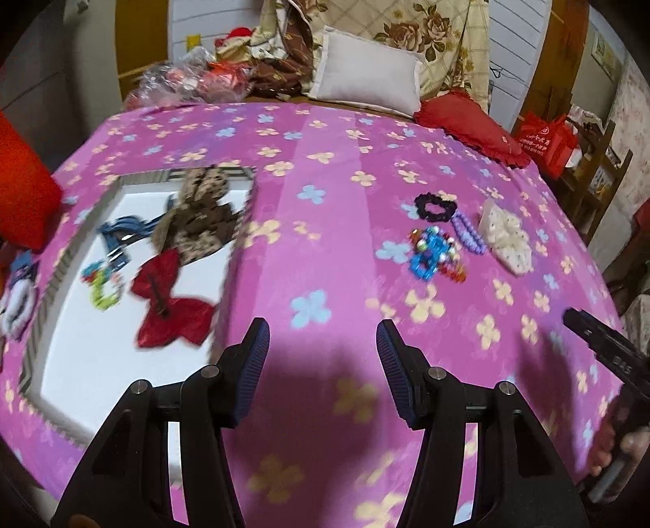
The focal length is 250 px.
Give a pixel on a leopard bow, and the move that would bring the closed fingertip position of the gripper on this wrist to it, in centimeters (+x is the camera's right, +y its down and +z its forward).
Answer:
(199, 215), offset (-13.1, -8.8, 11.3)

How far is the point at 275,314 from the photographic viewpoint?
0.214 metres

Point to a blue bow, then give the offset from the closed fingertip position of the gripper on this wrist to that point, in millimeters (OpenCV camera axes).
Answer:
(122,232), offset (-239, -75, 98)

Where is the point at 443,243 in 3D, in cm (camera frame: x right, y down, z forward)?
(14.8, -2.6, 27.7)

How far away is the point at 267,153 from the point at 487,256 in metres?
0.376

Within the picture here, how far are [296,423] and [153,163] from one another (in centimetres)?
45.1

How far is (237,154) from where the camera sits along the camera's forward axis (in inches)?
14.61

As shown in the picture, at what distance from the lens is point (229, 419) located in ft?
0.201

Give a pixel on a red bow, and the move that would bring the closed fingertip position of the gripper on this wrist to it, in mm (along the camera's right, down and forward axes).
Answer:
[169, 301], offset (-133, -4, 58)

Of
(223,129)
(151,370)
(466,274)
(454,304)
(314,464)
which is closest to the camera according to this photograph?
(314,464)

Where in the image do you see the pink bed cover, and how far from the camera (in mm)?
[337, 195], 327 mm

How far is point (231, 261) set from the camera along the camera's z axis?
0.673ft

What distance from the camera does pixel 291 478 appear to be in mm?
132

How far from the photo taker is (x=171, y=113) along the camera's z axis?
513mm

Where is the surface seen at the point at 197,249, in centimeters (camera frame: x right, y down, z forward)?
(-12.8, -1.6, 23.6)

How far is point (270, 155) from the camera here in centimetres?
37.7

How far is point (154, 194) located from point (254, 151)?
17.9 centimetres

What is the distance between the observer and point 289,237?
0.887 ft

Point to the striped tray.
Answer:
[65,260]

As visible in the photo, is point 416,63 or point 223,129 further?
point 416,63

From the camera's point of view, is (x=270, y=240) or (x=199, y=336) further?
(x=270, y=240)

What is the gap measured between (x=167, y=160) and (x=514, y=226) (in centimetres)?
59.7

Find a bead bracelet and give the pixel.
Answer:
(104,288)
